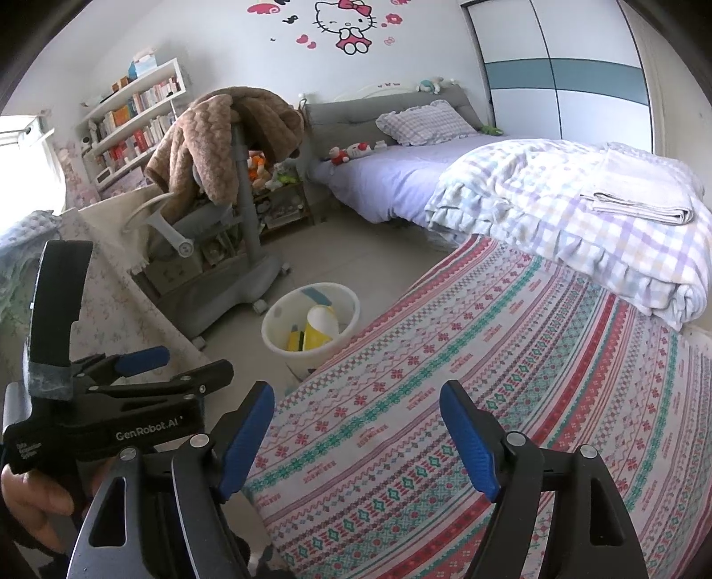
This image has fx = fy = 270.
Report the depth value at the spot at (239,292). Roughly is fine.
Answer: 44 inches
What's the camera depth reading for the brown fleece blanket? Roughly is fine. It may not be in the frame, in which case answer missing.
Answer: 27 inches
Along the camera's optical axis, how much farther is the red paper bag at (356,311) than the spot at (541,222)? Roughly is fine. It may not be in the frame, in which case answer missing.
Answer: missing
